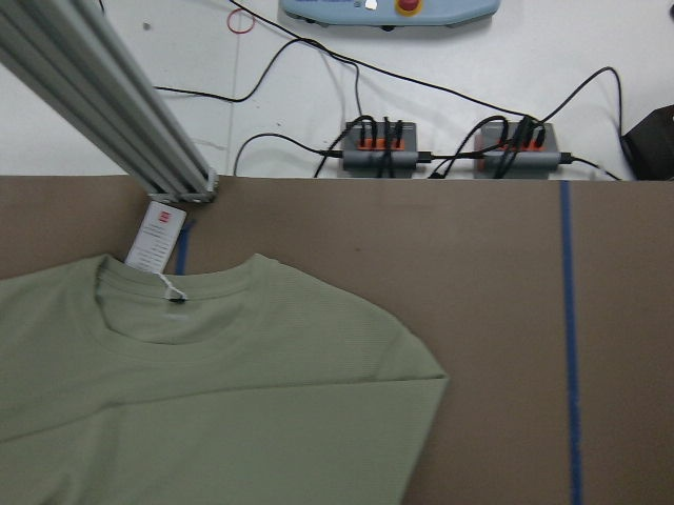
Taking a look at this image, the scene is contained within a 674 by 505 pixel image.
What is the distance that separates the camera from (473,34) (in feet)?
2.222

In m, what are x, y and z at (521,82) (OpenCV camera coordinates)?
(0.248, -0.228, 0.658)

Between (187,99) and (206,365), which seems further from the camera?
(187,99)

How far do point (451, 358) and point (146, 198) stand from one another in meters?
0.361

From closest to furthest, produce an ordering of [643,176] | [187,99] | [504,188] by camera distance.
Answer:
1. [504,188]
2. [643,176]
3. [187,99]

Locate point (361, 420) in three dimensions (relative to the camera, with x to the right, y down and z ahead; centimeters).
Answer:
(2.3, 16.4, 47.0)

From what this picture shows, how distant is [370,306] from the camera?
49.3 cm

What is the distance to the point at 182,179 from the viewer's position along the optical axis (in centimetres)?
46.8

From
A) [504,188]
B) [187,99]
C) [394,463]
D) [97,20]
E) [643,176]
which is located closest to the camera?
[97,20]

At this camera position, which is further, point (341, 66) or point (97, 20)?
point (341, 66)

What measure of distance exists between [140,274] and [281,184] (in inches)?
6.86

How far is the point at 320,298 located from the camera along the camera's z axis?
497 mm

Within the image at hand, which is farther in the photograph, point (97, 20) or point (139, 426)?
point (139, 426)

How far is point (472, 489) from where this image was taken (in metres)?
0.453

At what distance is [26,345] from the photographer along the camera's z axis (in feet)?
1.626

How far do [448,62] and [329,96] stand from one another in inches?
6.70

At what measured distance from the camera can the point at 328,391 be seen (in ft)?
1.564

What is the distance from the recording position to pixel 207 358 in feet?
1.600

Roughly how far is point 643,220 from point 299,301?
36.6 centimetres

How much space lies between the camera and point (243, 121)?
2.173ft

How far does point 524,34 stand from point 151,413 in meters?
0.669

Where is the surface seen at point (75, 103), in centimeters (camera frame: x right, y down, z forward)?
(-17.8, -10.0, 33.0)

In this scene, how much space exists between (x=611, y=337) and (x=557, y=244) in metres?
0.104
